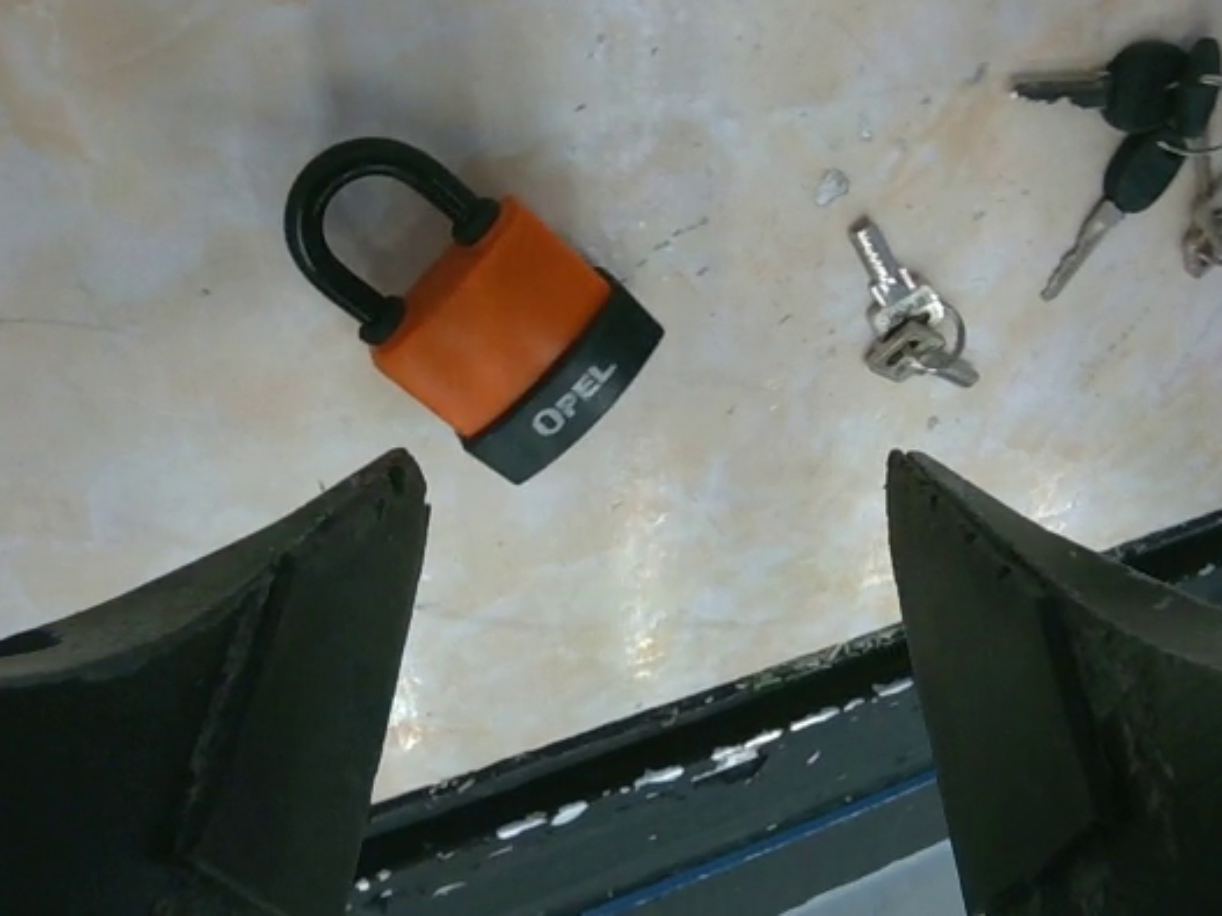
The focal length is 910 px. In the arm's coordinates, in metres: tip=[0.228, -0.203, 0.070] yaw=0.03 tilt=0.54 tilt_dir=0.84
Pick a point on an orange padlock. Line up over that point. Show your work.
Orange padlock: at (518, 342)
Where the gripper would land: (588, 377)
Gap right in the picture ≈ -0.013 m
Gap up in the picture ≈ 0.009 m
Picture right, in the arm's axes = (cos(yaw), sin(yaw)) = (cos(0.03), sin(0.03)) = (1.000, 0.030)
Picture up, in the arm's axes = (-sin(yaw), cos(yaw)) = (-0.030, 1.000)
Move = gap right × picture right + gap up × picture up = -0.013 × (1.000, 0.030) + 0.009 × (-0.030, 1.000) = (-0.013, 0.009) m
Goal = tip + move = (0.228, -0.203) + (-0.013, 0.009) = (0.215, -0.194) m
Distance to move = √((-0.013)² + 0.009²) = 0.016 m
Lined up before moving (within 0.02 m)? 0.016 < 0.02, so yes
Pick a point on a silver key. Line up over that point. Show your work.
Silver key: at (1107, 214)
Where the gripper would land: (588, 377)
Gap right in the picture ≈ 0.158 m
Gap up in the picture ≈ 0.004 m
Picture right, in the arm's axes = (cos(yaw), sin(yaw)) = (cos(0.03), sin(0.03)) = (1.000, 0.030)
Picture up, in the arm's axes = (-sin(yaw), cos(yaw)) = (-0.030, 1.000)
Move = gap right × picture right + gap up × picture up = 0.158 × (1.000, 0.030) + 0.004 × (-0.030, 1.000) = (0.158, 0.009) m
Goal = tip + move = (0.228, -0.203) + (0.158, 0.009) = (0.386, -0.194) m
Distance to move = √(0.158² + 0.009²) = 0.158 m
Lined up before moving (within 0.02 m)? 0.158 ≥ 0.02, so no
